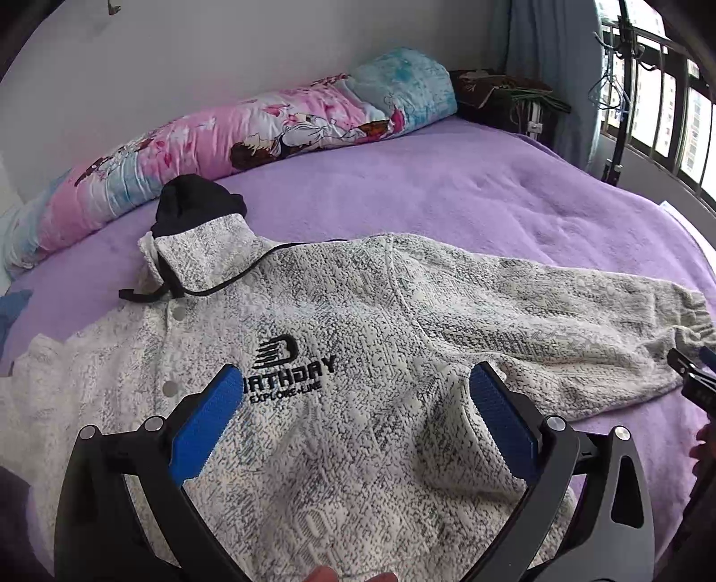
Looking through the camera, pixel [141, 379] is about 8.4 inches away.
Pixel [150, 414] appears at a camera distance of 7.4 inches.
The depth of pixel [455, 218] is 15.9 inches.
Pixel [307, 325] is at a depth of 9.6 inches.
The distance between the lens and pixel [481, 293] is 11.0 inches.
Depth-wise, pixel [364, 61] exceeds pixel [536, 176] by 14.3 inches.
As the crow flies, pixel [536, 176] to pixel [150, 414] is 29.2 inches.
